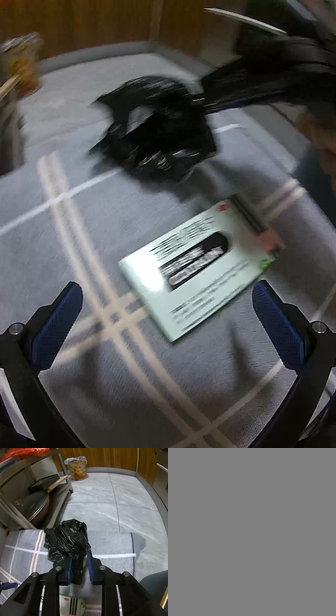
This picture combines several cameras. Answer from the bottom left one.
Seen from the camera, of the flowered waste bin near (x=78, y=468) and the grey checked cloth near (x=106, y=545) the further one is the flowered waste bin.
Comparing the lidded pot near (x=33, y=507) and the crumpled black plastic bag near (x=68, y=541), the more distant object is the lidded pot.
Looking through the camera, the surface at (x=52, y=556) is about 4.4 inches away.
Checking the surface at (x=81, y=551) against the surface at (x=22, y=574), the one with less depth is the surface at (x=81, y=551).
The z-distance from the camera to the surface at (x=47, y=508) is 15.3 inches.
